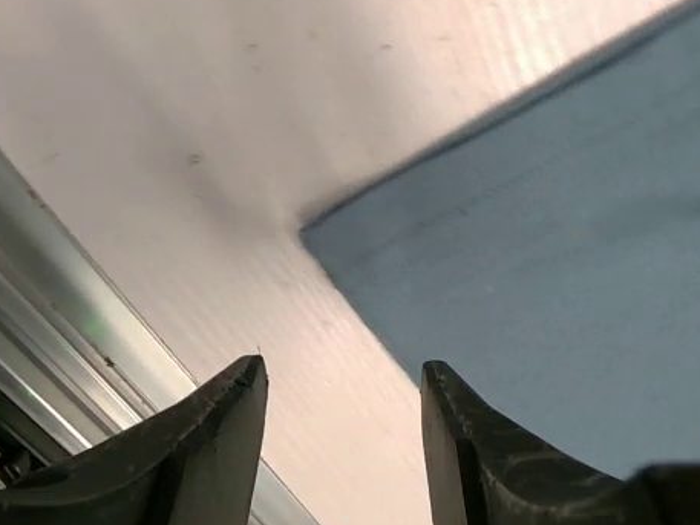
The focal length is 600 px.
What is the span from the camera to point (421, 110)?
16.5 cm

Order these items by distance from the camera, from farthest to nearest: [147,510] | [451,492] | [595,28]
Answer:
[595,28]
[451,492]
[147,510]

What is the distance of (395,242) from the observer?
0.599 feet

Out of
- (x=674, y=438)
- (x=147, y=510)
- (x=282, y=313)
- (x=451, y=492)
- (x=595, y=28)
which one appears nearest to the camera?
(x=147, y=510)

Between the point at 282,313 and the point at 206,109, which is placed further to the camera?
the point at 282,313

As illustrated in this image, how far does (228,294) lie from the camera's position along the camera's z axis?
0.625 ft

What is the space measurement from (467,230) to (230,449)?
0.100 meters

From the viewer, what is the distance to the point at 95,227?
7.10 inches

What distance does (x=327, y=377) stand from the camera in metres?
0.205

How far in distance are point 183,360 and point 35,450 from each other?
0.233ft

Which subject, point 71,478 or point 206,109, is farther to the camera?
point 206,109

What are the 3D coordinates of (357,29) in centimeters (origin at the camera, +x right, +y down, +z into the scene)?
(0.2, -5.9, 15.7)

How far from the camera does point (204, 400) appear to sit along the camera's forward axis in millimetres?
109

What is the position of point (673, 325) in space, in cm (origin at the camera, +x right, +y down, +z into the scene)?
(10.7, 2.1, 19.5)

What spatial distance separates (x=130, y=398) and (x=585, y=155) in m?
0.169

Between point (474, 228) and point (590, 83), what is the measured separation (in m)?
0.050

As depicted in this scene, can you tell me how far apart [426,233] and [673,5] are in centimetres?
8.6

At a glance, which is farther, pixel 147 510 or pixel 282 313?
pixel 282 313

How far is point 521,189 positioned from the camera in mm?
175

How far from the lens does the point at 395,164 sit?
6.78 inches

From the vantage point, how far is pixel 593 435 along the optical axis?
21.7 centimetres

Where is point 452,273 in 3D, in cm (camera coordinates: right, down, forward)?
(3.2, 0.3, 18.7)

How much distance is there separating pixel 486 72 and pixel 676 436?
0.506ft
